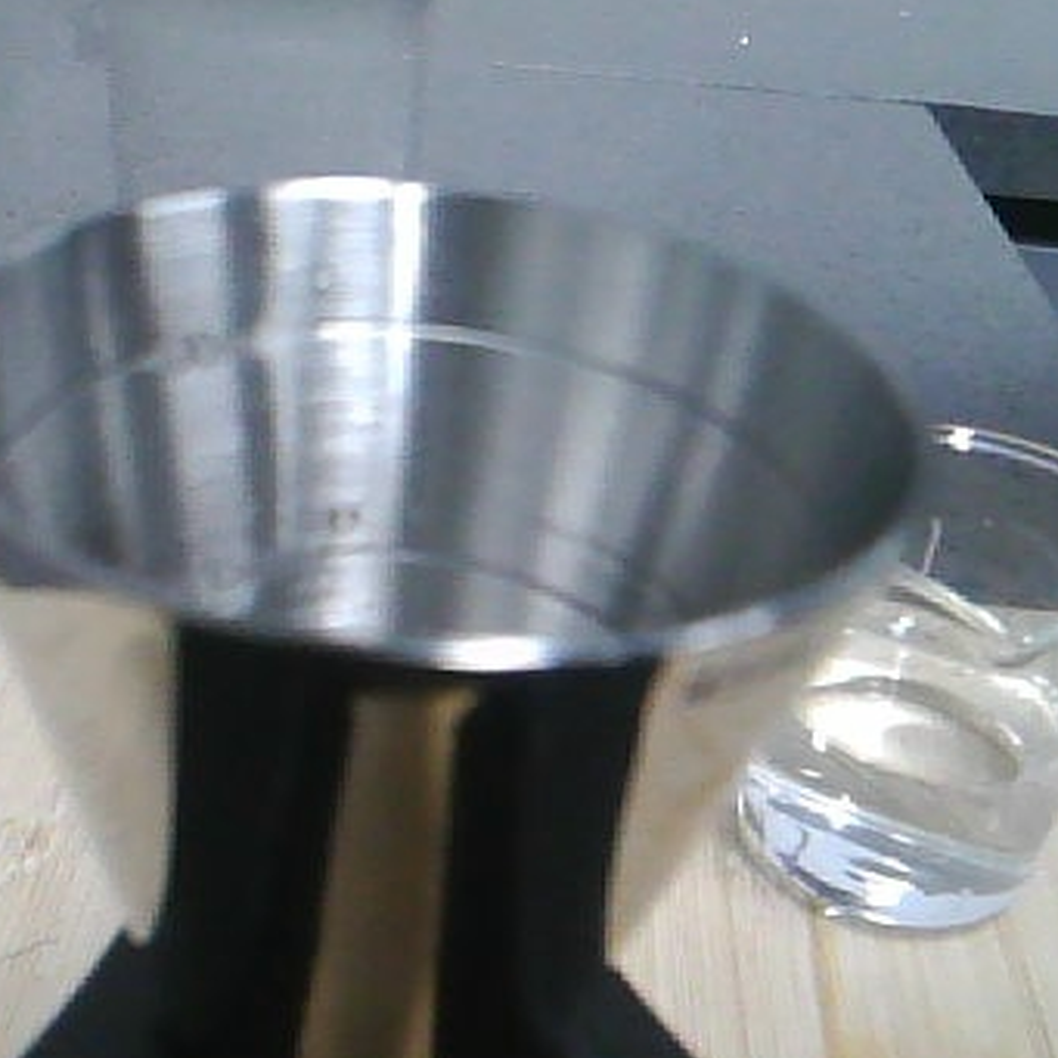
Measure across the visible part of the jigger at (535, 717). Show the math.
Real span ≈ 3.7 cm
Edges: (100, 857), (839, 621)
Span in pixels = √((839 − 100)² + (857 − 621)²) = 776 px
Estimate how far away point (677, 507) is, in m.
0.087
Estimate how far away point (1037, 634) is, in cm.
19.5
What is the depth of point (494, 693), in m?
0.055
